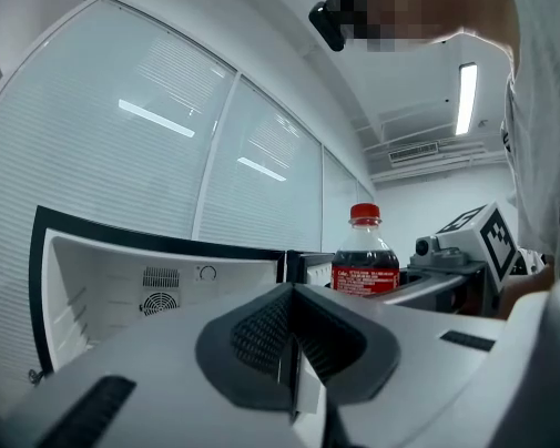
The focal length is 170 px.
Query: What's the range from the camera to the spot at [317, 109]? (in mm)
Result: Depth: 1557 millimeters.
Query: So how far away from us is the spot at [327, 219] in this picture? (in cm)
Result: I'd say 157.2 centimeters.
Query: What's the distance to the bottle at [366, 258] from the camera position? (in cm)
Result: The camera is 13.0 centimeters from the bottle at [366, 258].
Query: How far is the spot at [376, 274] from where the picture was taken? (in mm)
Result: Roughly 123 millimeters.
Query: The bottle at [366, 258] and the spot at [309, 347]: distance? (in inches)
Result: That's roughly 3.2 inches.
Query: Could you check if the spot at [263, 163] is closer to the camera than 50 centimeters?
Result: no
